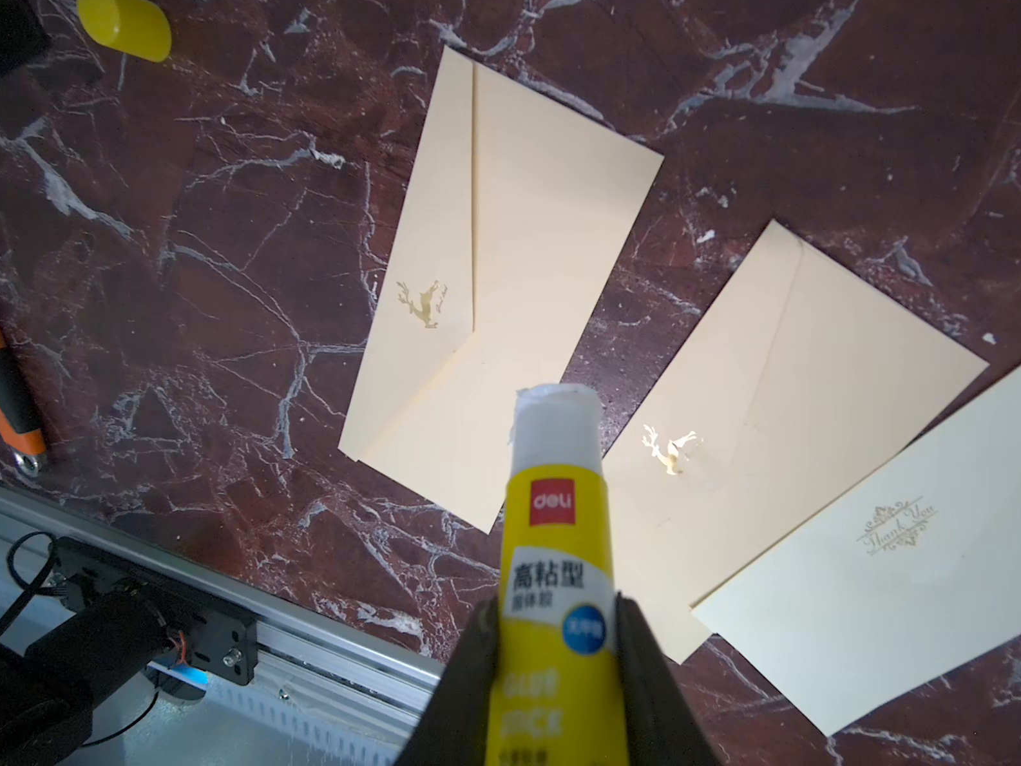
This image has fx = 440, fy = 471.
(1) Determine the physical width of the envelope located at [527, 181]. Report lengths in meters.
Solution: 0.109
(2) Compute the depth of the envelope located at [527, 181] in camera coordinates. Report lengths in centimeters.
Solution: 20.8
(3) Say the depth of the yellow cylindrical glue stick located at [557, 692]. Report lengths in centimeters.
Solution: 7.0
